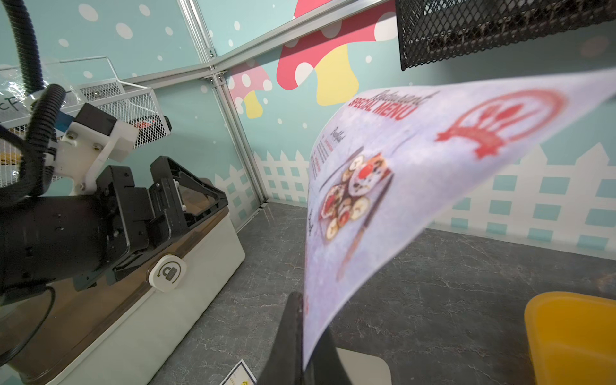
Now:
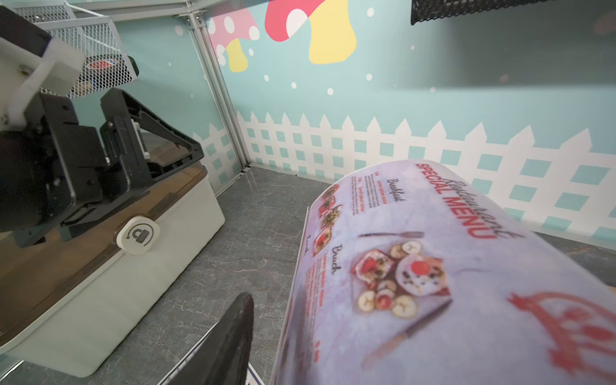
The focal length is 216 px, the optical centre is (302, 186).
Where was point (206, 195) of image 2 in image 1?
[228, 232]
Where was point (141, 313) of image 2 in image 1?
[167, 352]
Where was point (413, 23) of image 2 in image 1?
[403, 69]
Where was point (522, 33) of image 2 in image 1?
[512, 63]
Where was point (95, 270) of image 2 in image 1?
[129, 308]
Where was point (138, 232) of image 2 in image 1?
[167, 270]
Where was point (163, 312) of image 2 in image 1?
[188, 351]
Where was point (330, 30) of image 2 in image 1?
[334, 77]
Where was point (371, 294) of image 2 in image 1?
moved
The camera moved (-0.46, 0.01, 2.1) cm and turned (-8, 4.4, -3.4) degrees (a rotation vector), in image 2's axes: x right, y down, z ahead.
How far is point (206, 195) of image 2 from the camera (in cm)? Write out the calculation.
Match in image 1: (228, 232)
Lens distortion: small
Without the rotation = (228, 232) rotated by (8, -4.4, 3.4) degrees = (209, 197)
Disparity in x = 209 - 206 = 3 px, too small to triangulate
Depth ≈ 45.0 cm
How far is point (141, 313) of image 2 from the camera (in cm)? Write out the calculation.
Match in image 1: (167, 352)
Lens distortion: small, but non-square pixels can throw off triangulation
Depth ≈ 36.3 cm
